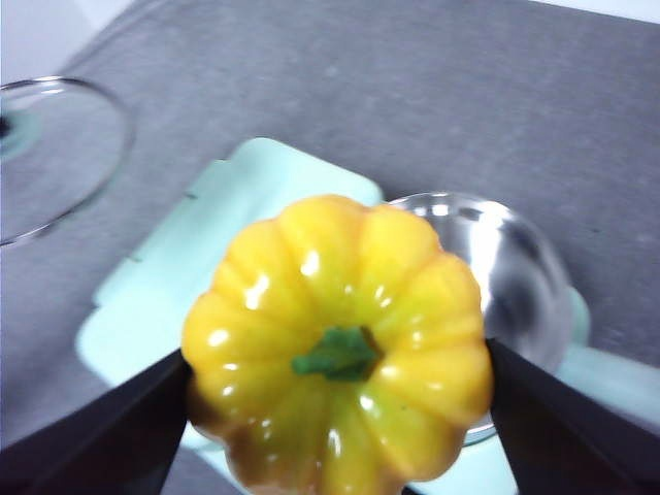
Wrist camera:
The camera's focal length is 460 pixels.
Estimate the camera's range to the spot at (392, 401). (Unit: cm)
about 9.6 cm

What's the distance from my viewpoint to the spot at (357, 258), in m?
about 0.104 m

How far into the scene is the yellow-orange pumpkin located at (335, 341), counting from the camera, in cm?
about 9.9 cm

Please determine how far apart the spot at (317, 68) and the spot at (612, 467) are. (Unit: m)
about 0.621 m

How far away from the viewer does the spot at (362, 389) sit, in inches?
about 3.9 in

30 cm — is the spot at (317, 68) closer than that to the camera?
no

